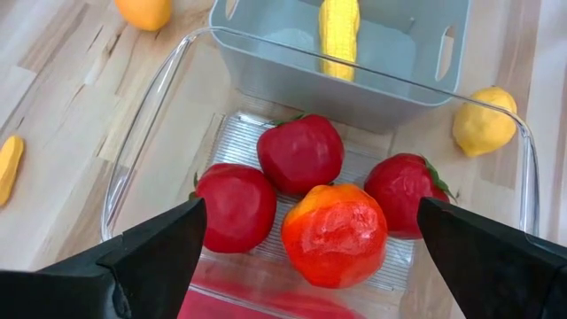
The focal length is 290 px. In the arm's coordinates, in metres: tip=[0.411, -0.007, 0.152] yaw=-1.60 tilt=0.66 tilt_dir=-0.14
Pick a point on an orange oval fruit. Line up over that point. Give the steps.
Orange oval fruit: at (333, 227)
Where the gripper would land: (291, 230)
Gap right in the image ~ 0.026 m
Gap up in the image ~ 0.002 m
Image right, in the arm's axes = (cos(yaw), sin(yaw)) = (cos(-1.60), sin(-1.60)) = (-0.029, -1.000)
Image up, in the arm's axes = (-sin(yaw), cos(yaw)) = (1.000, -0.029)
Move = gap right * image right + gap up * image up = 0.026 * (-0.029, -1.000) + 0.002 * (1.000, -0.029) = (0.001, -0.026) m
Goal = tip + move = (0.411, -0.007) + (0.001, -0.026) = (0.412, -0.033) m
Length of the move = sqrt(0.001**2 + (-0.026)**2) = 0.026 m
Lined up before the move (within 0.02 m)? 0.026 >= 0.02, so no
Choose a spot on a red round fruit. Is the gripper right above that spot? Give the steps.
Red round fruit: at (235, 189)
Where the gripper would land: (291, 230)
Gap right in the image ~ -0.038 m
Gap up in the image ~ 0.028 m
Image right, in the arm's axes = (cos(yaw), sin(yaw)) = (cos(-1.60), sin(-1.60)) = (-0.029, -1.000)
Image up, in the arm's axes = (-sin(yaw), cos(yaw)) = (1.000, -0.029)
Move = gap right * image right + gap up * image up = -0.038 * (-0.029, -1.000) + 0.028 * (1.000, -0.029) = (0.029, 0.037) m
Goal = tip + move = (0.411, -0.007) + (0.029, 0.037) = (0.440, 0.030) m
Length of the move = sqrt(0.029**2 + 0.037**2) = 0.047 m
Lined up (within 0.02 m)? 0.047 >= 0.02, so no
